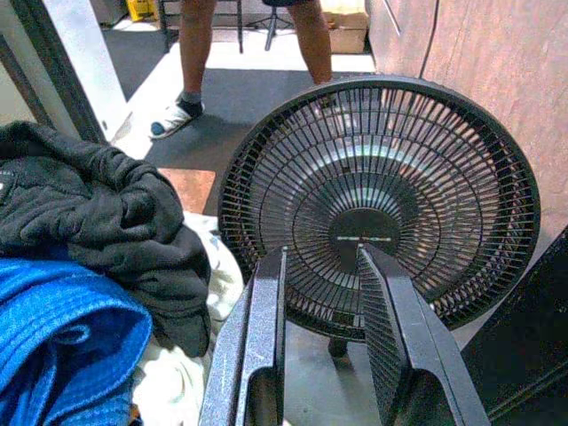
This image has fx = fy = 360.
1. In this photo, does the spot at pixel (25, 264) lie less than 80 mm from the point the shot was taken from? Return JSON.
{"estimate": false}
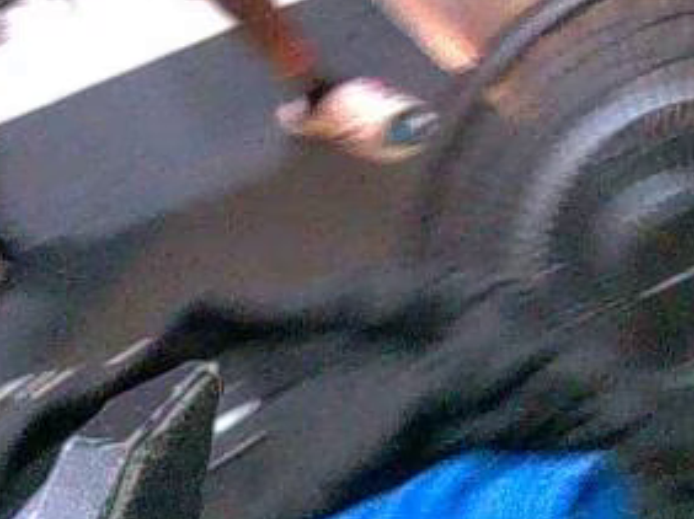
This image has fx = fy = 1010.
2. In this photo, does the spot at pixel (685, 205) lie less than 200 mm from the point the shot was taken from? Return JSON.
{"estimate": false}
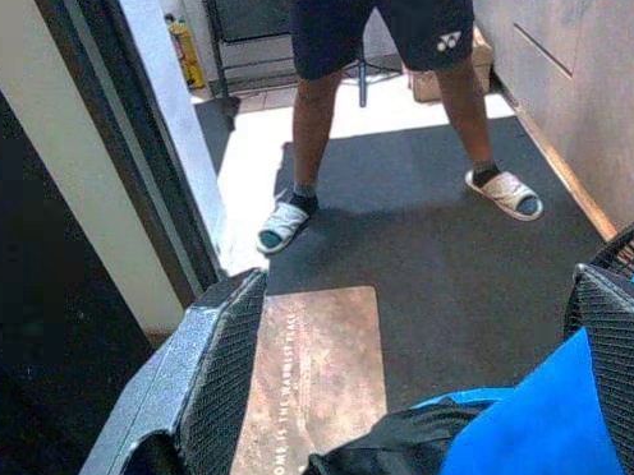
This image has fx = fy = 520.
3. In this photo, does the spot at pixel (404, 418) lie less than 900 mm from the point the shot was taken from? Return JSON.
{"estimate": true}
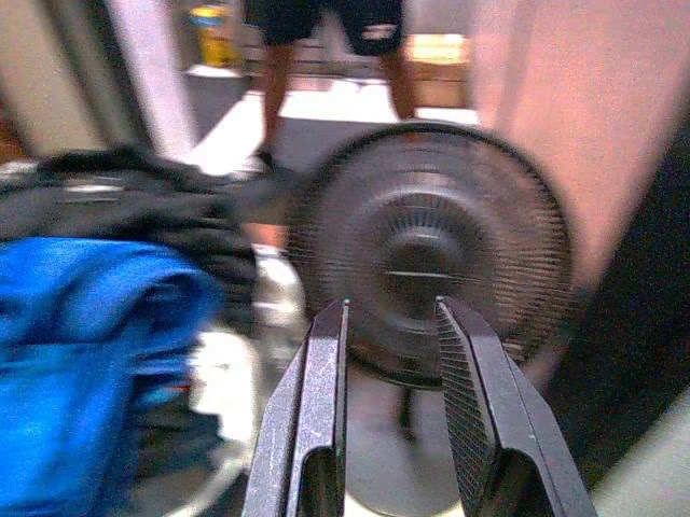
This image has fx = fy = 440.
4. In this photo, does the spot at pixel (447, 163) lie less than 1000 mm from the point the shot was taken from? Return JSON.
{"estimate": true}
